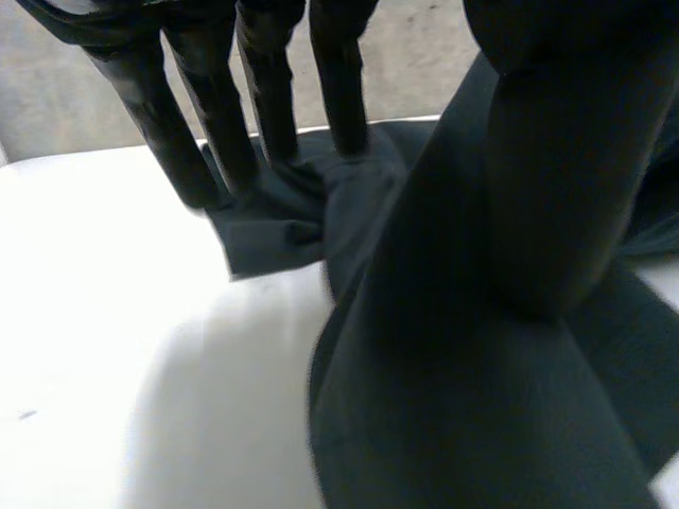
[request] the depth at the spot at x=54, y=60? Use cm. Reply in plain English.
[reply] From where the picture was taken, the spot at x=54, y=60 is about 61.4 centimeters away.
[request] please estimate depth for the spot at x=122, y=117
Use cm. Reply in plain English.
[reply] Measured from the camera, the spot at x=122, y=117 is 66.1 centimeters away.
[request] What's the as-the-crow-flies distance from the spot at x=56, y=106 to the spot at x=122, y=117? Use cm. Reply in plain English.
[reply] The Euclidean distance from the spot at x=56, y=106 to the spot at x=122, y=117 measures 9.6 centimeters.
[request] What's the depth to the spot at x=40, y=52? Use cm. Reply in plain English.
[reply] The distance from the camera to the spot at x=40, y=52 is 60.7 centimeters.
